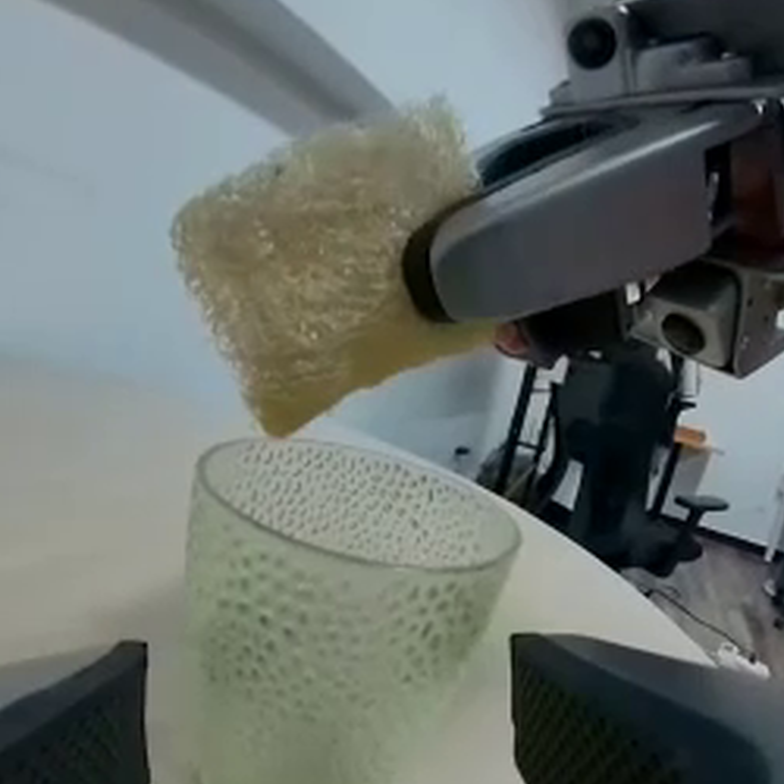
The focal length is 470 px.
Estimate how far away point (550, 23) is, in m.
1.621
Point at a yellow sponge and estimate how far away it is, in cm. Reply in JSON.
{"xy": [312, 258], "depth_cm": 9.6}
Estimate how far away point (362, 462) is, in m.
0.129
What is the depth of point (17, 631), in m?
0.150
